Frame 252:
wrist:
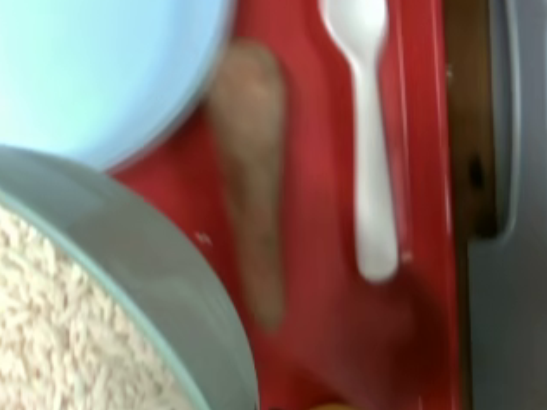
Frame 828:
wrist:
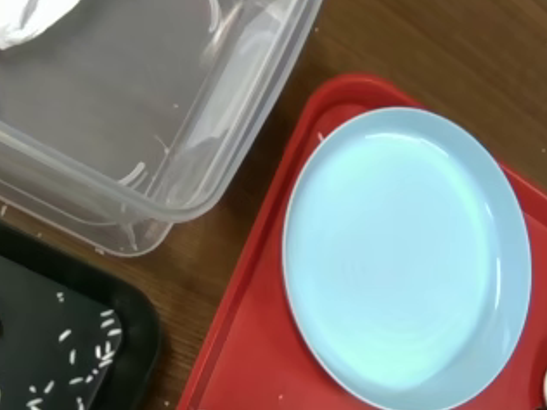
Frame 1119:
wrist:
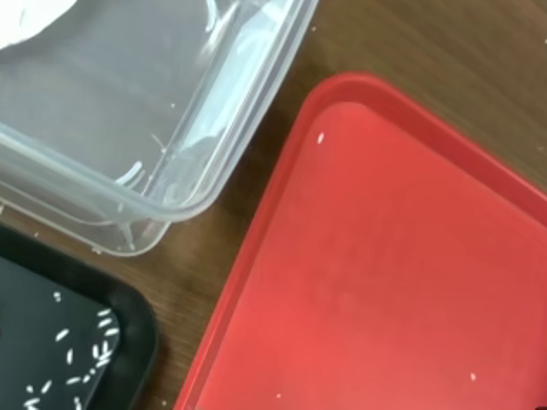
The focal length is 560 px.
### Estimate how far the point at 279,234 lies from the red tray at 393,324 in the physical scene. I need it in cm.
9.4 cm

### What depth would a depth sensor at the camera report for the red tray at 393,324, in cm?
34.7 cm

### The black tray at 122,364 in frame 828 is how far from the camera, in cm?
27.2 cm

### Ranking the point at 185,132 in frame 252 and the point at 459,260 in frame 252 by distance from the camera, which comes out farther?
the point at 459,260 in frame 252

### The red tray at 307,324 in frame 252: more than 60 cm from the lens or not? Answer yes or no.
no

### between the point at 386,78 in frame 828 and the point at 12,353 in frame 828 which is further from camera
the point at 386,78 in frame 828

